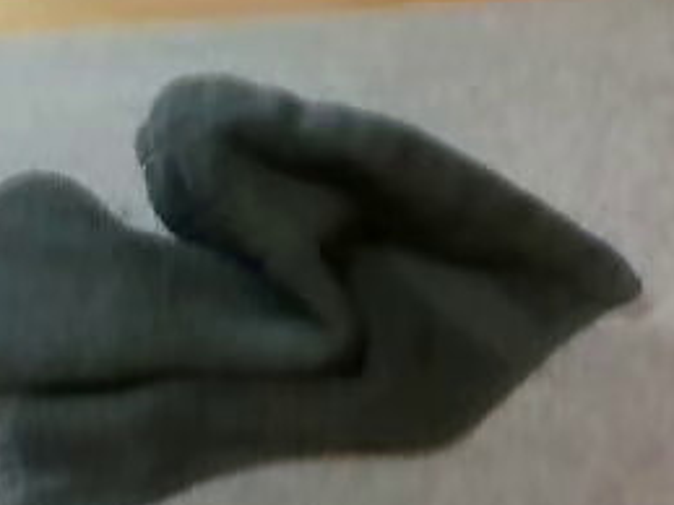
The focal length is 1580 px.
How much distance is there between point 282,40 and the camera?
2.524 ft

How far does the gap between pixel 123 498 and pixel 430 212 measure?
144mm

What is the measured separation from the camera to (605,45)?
0.733 meters

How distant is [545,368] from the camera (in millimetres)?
569

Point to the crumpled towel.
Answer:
(232, 298)

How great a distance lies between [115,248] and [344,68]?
23.2 cm

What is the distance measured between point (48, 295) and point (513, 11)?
0.311 meters

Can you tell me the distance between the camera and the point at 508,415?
0.553 m

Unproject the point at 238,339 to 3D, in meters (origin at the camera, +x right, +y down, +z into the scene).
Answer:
(-0.033, 0.029, 0.524)

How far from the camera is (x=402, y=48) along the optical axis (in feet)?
2.461

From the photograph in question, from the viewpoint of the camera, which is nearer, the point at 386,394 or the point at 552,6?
the point at 386,394

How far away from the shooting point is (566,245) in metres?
0.563

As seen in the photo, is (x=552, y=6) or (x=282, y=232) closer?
(x=282, y=232)

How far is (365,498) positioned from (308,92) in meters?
0.254

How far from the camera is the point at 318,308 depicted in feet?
1.699

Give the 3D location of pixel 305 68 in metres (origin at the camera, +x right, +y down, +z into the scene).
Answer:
(-0.015, -0.086, 0.747)

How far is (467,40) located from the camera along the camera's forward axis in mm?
750
